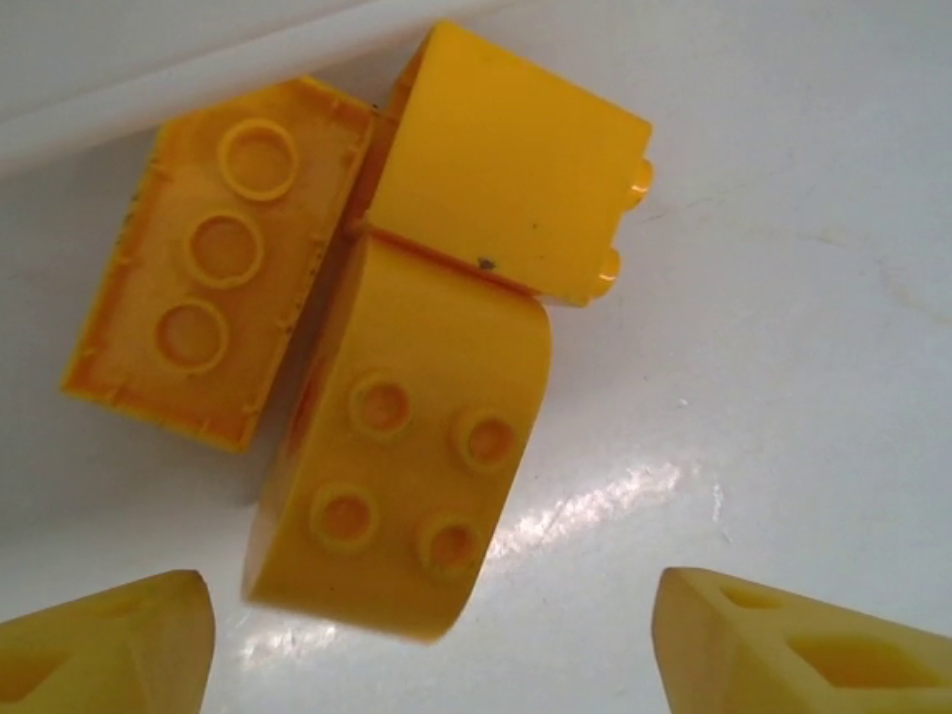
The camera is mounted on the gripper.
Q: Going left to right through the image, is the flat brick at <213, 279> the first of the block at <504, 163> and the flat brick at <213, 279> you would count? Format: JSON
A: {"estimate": "yes"}
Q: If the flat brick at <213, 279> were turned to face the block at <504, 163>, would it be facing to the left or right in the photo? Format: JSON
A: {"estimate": "right"}
